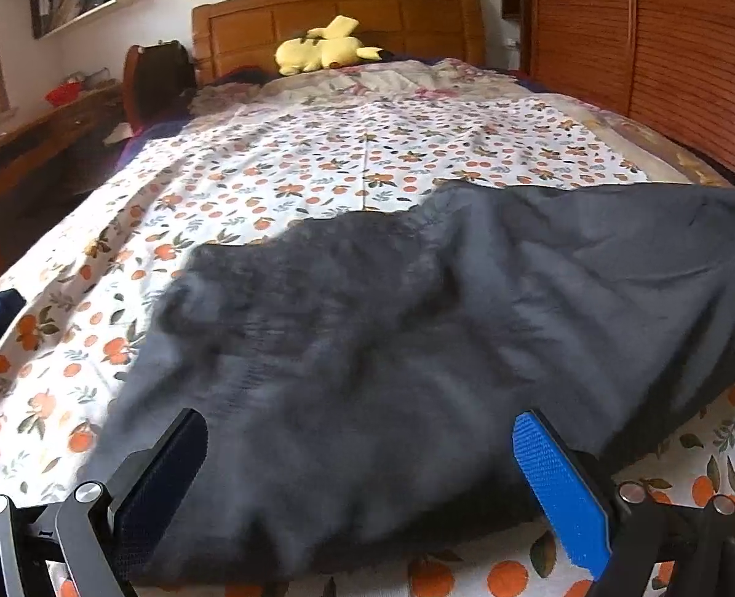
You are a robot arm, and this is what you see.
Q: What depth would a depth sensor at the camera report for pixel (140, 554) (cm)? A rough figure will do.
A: 6
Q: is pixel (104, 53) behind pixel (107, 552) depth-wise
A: yes
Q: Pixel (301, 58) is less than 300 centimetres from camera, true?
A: yes
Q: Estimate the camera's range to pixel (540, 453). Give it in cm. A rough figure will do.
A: 9
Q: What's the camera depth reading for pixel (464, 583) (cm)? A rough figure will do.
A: 14
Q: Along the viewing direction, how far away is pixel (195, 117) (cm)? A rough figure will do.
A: 117
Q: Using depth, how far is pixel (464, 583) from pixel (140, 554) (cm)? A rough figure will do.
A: 15
